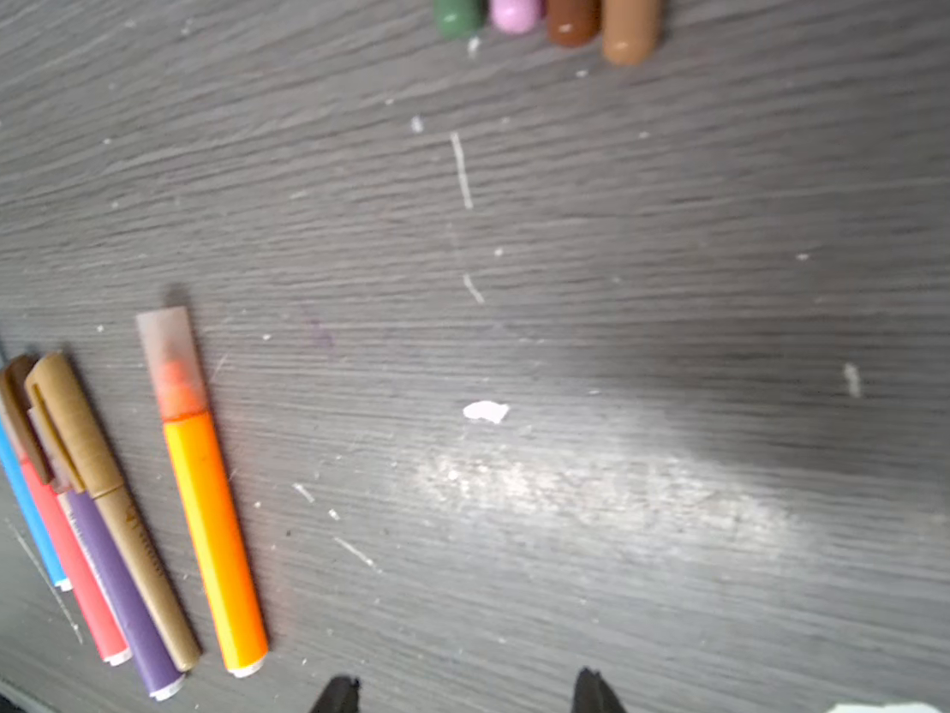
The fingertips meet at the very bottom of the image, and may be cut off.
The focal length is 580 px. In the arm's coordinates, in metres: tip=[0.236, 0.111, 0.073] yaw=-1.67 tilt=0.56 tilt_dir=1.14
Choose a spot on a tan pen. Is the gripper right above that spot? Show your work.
Tan pen: pixel (57, 397)
Where the gripper would land: (592, 521)
Offset right in the image ≈ -0.218 m
Offset up in the image ≈ -0.001 m
Image right, in the arm's axes = (cos(yaw), sin(yaw)) = (cos(-1.67), sin(-1.67)) = (-0.099, -0.995)
Image up, in the arm's axes = (-sin(yaw), cos(yaw)) = (0.995, -0.099)
Move = offset right × image right + offset up × image up = -0.218 × (-0.099, -0.995) + (-0.001) × (0.995, -0.099) = (0.021, 0.217) m
Target = tip + move = (0.236, 0.111) + (0.021, 0.217) = (0.257, 0.328) m
Length of the move = √(0.021² + 0.217²) = 0.218 m
Lined up (within 0.02 m)? 0.218 ≥ 0.02, so no
